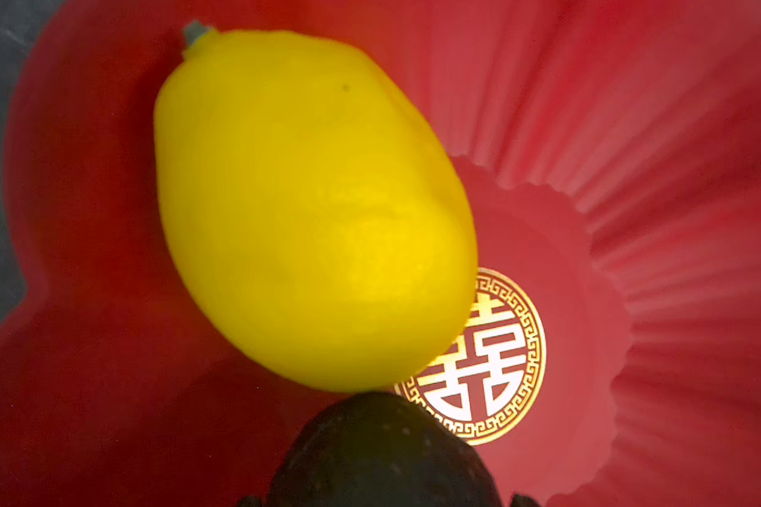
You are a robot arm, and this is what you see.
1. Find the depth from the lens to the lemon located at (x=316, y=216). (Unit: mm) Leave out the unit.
72
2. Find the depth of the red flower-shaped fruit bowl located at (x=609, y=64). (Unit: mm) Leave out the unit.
128
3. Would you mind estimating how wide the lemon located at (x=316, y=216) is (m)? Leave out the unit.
0.06
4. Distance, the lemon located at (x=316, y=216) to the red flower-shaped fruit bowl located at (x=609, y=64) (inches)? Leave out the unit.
4
